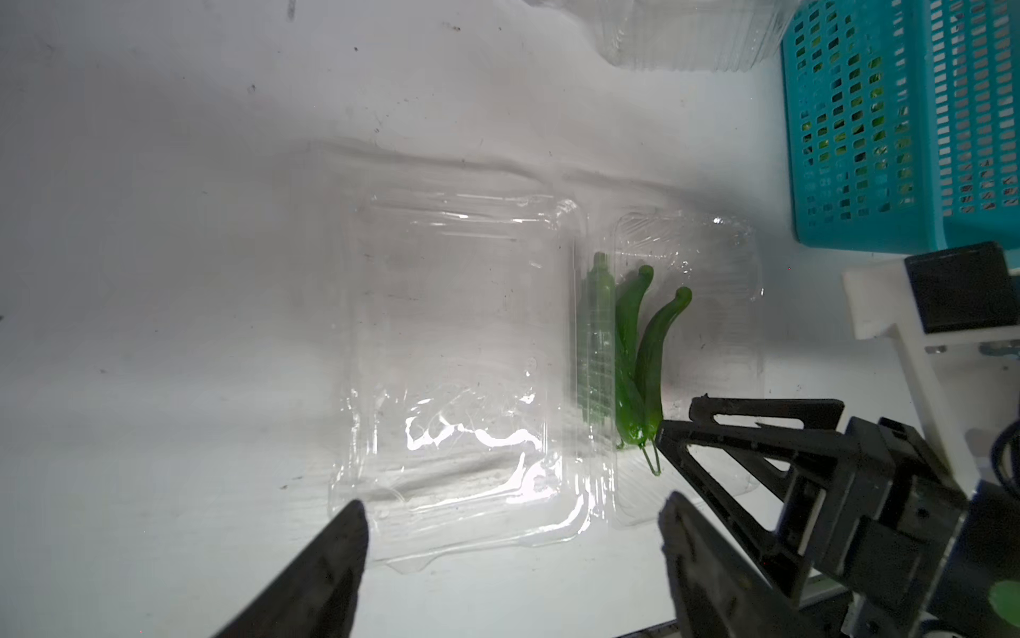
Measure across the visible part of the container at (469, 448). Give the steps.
Real size ≈ 14.4 cm
Opposite edges: (345, 362), (574, 355)
Size in pixels = √((574 − 345)² + (362 − 355)²) = 229 px
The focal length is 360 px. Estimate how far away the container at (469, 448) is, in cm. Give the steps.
Distance = focal length × real size ÷ size in pixels = 360 × 14.4 ÷ 229 = 22.6 cm
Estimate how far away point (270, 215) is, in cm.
17.7
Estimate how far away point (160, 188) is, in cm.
16.0
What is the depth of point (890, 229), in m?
0.28
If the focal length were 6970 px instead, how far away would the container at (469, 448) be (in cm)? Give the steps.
Distance = focal length × real size ÷ size in pixels = 6970 × 14.4 ÷ 229 = 438.3 cm
